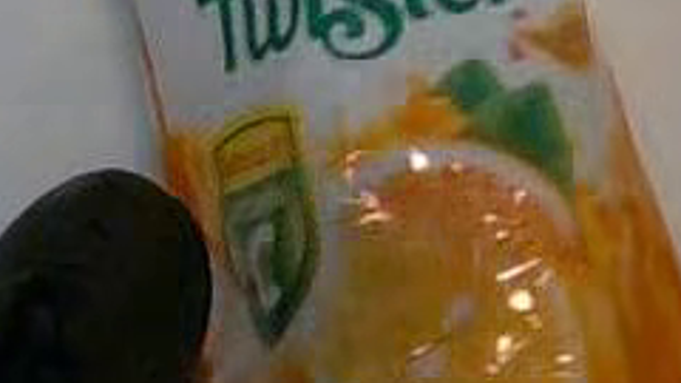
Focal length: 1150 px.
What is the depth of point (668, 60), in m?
0.18
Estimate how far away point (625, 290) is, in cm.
12.5
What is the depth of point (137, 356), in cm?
8.0
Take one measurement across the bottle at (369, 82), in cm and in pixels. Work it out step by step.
Real size ≈ 4.9 cm
Opposite edges: (161, 123), (590, 40)
Size in the image = √((590 - 161)² + (123 - 40)²) = 437 px
